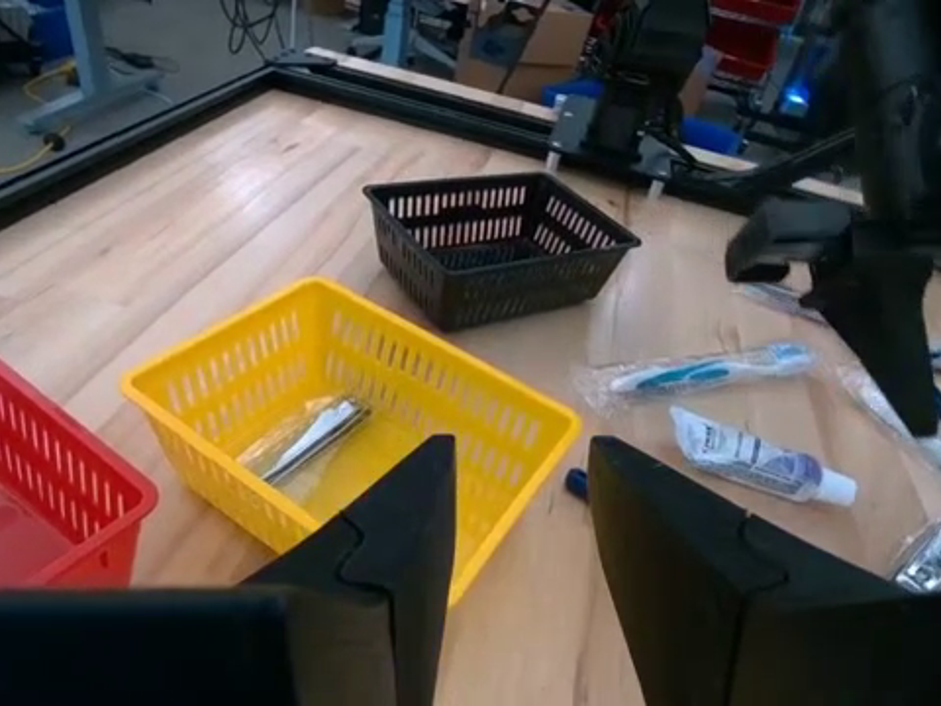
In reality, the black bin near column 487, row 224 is 17 cm wide.
